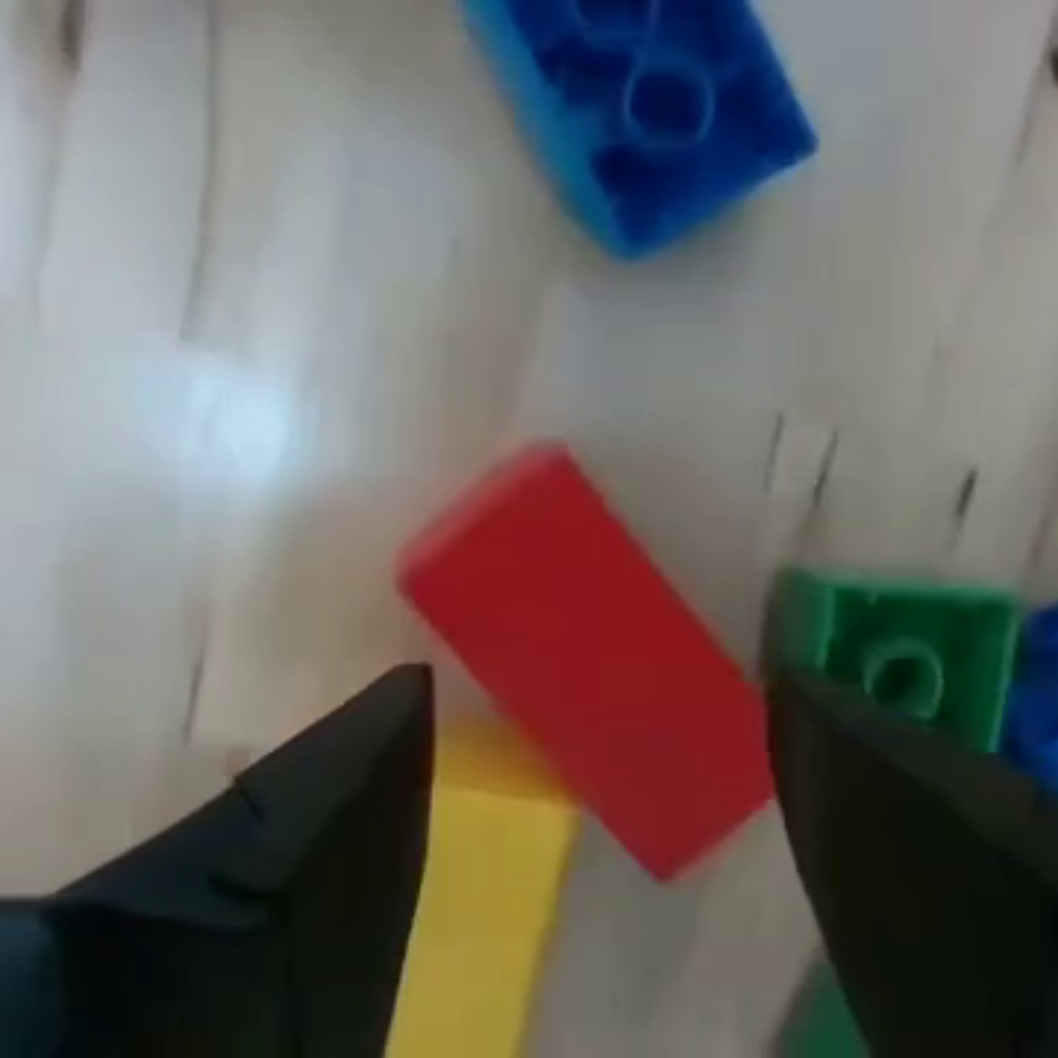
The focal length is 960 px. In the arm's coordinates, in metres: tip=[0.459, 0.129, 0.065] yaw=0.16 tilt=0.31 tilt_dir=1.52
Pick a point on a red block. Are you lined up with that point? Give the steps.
Red block: at (586, 659)
Where the gripper would land: (578, 665)
Error right in the picture: about 0.000 m
Error up in the picture: about 0.001 m
Picture right, in the arm's axes = (cos(yaw), sin(yaw)) = (cos(0.16), sin(0.16)) = (0.987, 0.159)
Picture up, in the arm's axes = (-sin(yaw), cos(yaw)) = (-0.159, 0.987)
Move = error right * picture right + error up * picture up = 0.000 * (0.987, 0.159) + 0.001 * (-0.159, 0.987) = (0.000, 0.001) m
Goal = tip + move = (0.459, 0.129) + (0.000, 0.001) = (0.459, 0.130) m
Distance to move = sqrt(0.000^2 + 0.001^2) = 0.001 m
Lined up (within 0.02 m)? 0.001 < 0.02, so yes
